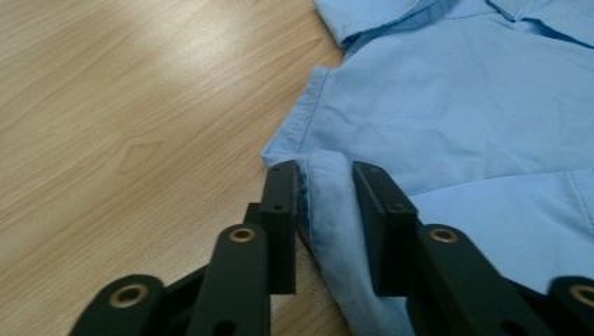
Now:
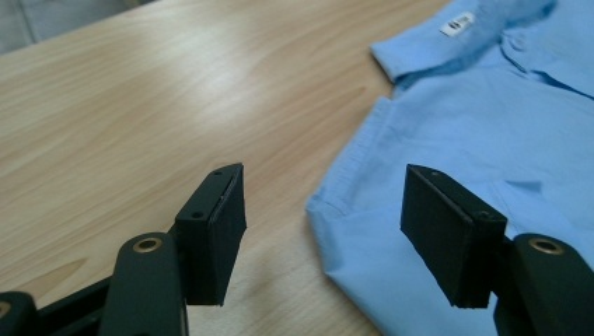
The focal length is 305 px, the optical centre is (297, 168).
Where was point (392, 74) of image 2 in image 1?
moved
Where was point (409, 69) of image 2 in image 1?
moved
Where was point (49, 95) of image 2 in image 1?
[17, 28]
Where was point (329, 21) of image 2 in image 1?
out of view
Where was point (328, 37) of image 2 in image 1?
out of view
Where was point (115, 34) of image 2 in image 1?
out of view
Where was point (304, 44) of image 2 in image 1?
out of view
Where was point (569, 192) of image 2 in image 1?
out of view
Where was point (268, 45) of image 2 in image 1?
out of view
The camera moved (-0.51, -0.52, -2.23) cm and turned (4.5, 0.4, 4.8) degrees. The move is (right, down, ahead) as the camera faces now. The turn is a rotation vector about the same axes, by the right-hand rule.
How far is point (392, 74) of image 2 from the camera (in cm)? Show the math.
Match in image 1: it moved, so can't triangulate
Depth by eye ≈ 18.7 cm
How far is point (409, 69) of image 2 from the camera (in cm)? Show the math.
Match in image 1: it moved, so can't triangulate
Depth by eye ≈ 18.4 cm
